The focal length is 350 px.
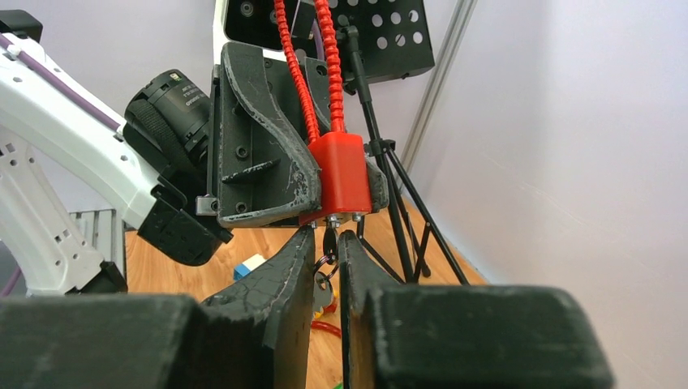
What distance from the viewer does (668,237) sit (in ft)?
1.74

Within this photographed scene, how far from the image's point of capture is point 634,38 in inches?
21.53

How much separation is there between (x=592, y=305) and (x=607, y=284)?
0.05 metres

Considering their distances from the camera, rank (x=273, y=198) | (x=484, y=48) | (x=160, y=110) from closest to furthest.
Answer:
(x=273, y=198) → (x=160, y=110) → (x=484, y=48)

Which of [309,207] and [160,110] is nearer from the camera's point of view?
[309,207]

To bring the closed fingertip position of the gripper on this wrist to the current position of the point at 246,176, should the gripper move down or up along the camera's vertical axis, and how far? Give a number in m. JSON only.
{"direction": "up", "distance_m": 0.026}

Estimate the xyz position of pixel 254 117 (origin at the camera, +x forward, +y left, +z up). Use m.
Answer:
(0.156, 0.039, 0.034)

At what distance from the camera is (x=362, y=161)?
0.13 m

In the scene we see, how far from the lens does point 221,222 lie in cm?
16.9

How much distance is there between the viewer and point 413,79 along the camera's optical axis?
2.856ft

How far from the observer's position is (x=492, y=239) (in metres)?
0.80

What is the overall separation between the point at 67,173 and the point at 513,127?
2.913ft

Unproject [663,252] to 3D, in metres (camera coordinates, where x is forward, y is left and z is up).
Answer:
(0.538, -0.503, -0.093)

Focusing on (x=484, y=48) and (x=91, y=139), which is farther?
(x=484, y=48)

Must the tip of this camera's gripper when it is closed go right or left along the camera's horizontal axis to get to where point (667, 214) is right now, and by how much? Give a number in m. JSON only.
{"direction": "right", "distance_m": 0.508}

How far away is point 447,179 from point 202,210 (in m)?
0.81

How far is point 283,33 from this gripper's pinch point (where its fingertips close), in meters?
0.11

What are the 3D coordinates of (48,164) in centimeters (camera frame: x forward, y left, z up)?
(62.0, 52.6, 5.1)

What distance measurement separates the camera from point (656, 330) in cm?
55.3

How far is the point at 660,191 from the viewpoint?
535 mm

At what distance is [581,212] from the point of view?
0.63m

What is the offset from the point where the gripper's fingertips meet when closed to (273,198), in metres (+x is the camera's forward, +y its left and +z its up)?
(0.003, 0.023, 0.016)

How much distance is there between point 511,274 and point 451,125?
0.38 m

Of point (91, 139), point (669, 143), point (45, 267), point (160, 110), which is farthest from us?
point (669, 143)

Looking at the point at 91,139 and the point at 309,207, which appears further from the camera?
the point at 91,139

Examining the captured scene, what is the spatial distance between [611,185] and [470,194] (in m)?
0.30
